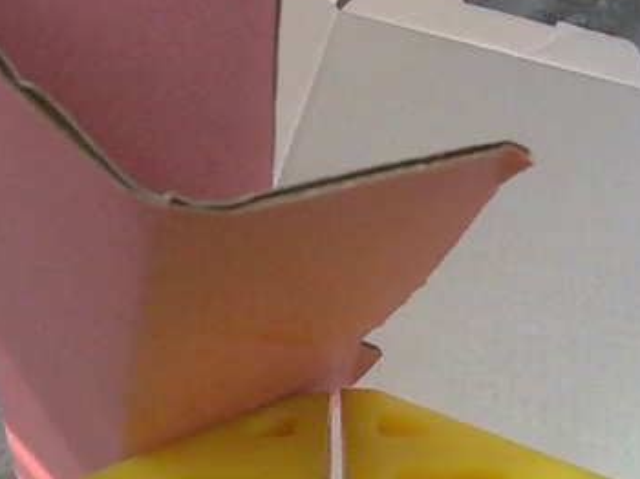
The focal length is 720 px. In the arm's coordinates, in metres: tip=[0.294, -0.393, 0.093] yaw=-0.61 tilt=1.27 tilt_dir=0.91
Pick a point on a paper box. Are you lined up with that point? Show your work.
Paper box: pixel (169, 70)
Going straight down, the gripper lands at: (331, 430)
Offset right in the image: about -0.021 m
Offset up in the image: about -0.001 m
Image right, in the arm's axes = (cos(yaw), sin(yaw)) = (cos(-0.61), sin(-0.61)) = (0.820, -0.573)
Image up, in the arm's axes = (-sin(yaw), cos(yaw)) = (0.573, 0.820)
Move = offset right * image right + offset up * image up = -0.021 * (0.820, -0.573) + (-0.001) * (0.573, 0.820) = (-0.018, 0.011) m
Goal = tip + move = (0.294, -0.393) + (-0.018, 0.011) = (0.276, -0.382) m
Distance to move = sqrt((-0.018)^2 + 0.011^2) = 0.021 m
Lined up (within 0.02 m)? 0.021 >= 0.02, so no
